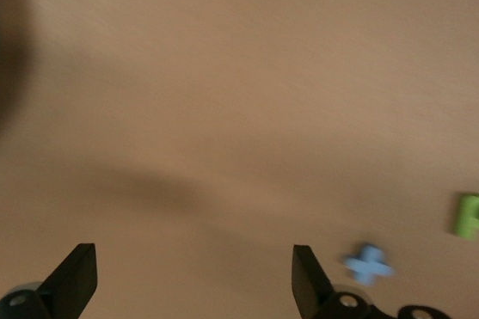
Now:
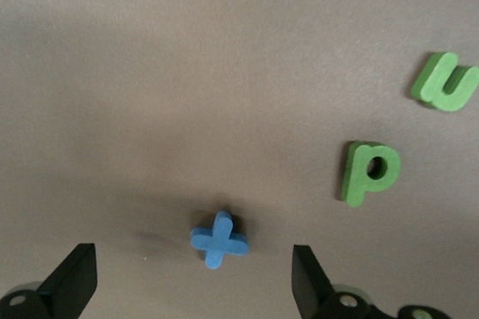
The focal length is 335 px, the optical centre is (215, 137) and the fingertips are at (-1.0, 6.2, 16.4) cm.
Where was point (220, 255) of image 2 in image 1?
[371, 275]
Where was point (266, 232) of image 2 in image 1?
[399, 258]
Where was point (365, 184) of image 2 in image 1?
[476, 224]
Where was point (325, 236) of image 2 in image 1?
[443, 261]
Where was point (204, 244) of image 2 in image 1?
[356, 267]
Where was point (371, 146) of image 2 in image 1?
out of view
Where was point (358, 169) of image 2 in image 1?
[470, 213]
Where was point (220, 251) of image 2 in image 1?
[371, 272]
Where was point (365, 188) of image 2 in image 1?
[476, 227]
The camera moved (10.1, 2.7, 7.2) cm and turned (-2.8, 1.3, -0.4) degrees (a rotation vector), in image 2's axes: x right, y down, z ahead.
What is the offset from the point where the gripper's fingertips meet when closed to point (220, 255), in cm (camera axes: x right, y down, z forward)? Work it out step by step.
In image 1: (371, 275)
Lens distortion: small
Corrected for the turn = (371, 275) rotated by (2.8, -1.3, 0.4) degrees = (358, 256)
Shift in x = 358 - 220 = 138 px
Pixels from centre = 358 - 215 = 143 px
Depth = (focal length * move right - pixels from centre * move ahead) / shift = (335 * 10.1 - 143 * 7.2) / 138 = (3383.5 - 1029.6) / 138 = 2353.9 / 138 = 17.1 cm
Right of the camera = (x - centre x) * depth / focal length = (220 - 215) * 17.1 / 335 = 0.3 cm
Down from the camera = (y - centre y) * depth / focal length = (255 - 137) * 17.1 / 335 = 6.0 cm
Offset = (right, down, depth) - fingertips = (0.3, 6.0, 17.1) - (-1.0, 6.2, 16.4) = (1.3, -0.2, 0.7) cm
Between the fingers? maybe
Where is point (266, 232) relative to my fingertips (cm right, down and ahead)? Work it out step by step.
In image 1: (399, 258)
Lens distortion: small
Corrected for the turn = (399, 258) rotated by (2.8, -1.3, 0.4) degrees = (386, 240)
Shift in x = 386 - 266 = 120 px
Pixels from centre = 386 - 215 = 171 px
Depth = (focal length * move right - pixels from centre * move ahead) / shift = (335 * 10.1 - 171 * 7.2) / 120 = (3383.5 - 1231.2) / 120 = 2152.3 / 120 = 17.9 cm
Right of the camera = (x - centre x) * depth / focal length = (266 - 215) * 17.9 / 335 = 2.7 cm
Down from the camera = (y - centre y) * depth / focal length = (232 - 137) * 17.9 / 335 = 5.1 cm
Offset = (right, down, depth) - fingertips = (2.7, 5.1, 17.9) - (-1.0, 6.2, 16.4) = (3.7, -1.1, 1.5) cm
Between the fingers? no
